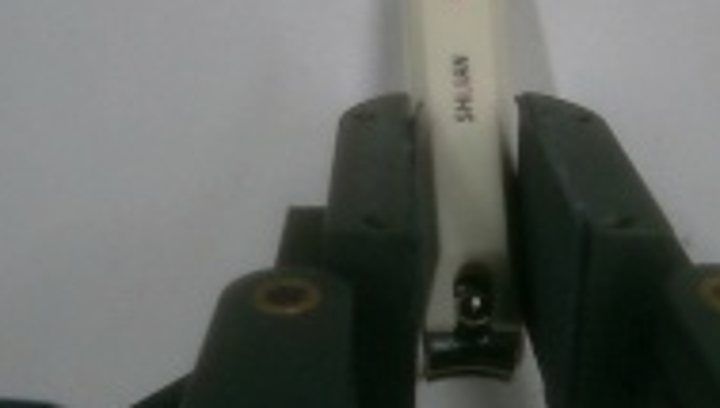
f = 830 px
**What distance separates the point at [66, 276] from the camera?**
About 13.0 centimeters

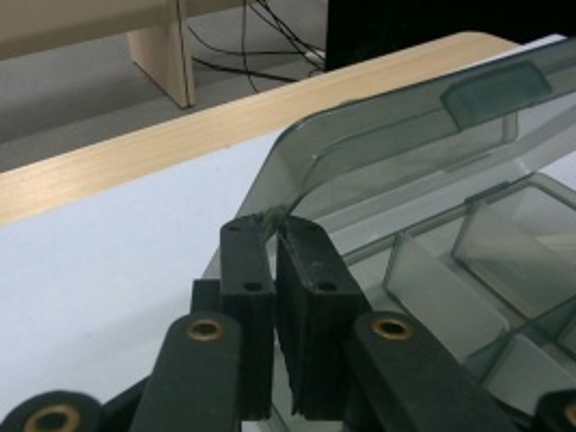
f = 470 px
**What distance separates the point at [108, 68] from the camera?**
About 201.2 centimeters

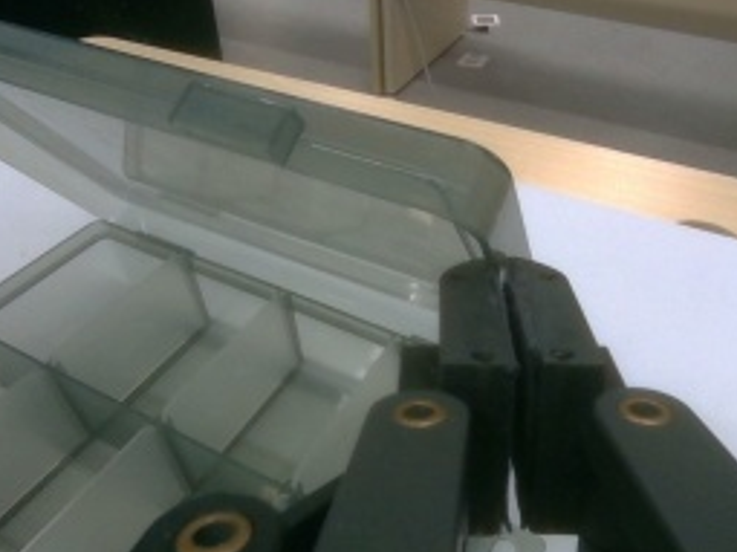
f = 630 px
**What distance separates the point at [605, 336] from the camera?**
About 26.6 centimeters

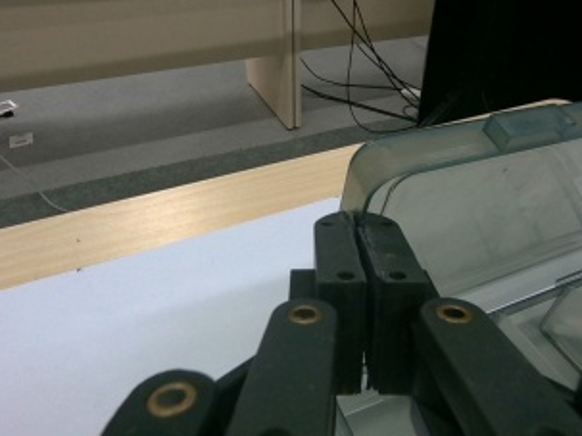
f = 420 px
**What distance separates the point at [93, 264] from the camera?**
About 32.8 centimeters

